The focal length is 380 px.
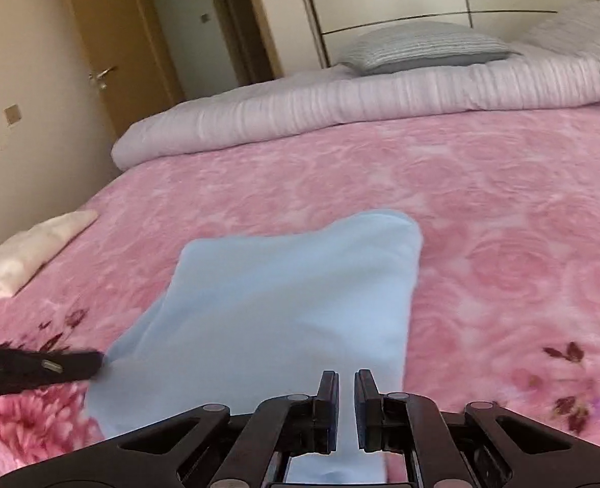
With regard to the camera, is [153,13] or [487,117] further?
[153,13]

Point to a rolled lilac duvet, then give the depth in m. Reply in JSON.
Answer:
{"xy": [393, 93], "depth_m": 0.781}

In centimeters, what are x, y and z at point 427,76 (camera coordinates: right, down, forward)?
(26.9, -37.5, 75.3)

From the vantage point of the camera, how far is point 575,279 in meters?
0.262

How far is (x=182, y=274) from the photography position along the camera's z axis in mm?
350

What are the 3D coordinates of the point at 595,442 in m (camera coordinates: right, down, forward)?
(0.165, 0.107, 0.144)

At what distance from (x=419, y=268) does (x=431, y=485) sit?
306 mm

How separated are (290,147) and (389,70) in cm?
29.5

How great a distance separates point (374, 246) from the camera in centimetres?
31.8

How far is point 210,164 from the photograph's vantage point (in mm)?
926

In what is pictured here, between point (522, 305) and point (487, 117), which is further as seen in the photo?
point (487, 117)

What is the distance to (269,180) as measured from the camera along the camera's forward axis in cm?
69.3

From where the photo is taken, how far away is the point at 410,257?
0.309 meters

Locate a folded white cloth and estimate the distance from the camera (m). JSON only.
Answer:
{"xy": [31, 256], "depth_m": 0.660}

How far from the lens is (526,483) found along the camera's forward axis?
0.047 metres

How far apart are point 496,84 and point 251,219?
0.586 metres

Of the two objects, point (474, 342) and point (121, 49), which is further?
point (121, 49)

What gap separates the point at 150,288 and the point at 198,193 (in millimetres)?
342

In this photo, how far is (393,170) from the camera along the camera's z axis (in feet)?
1.913
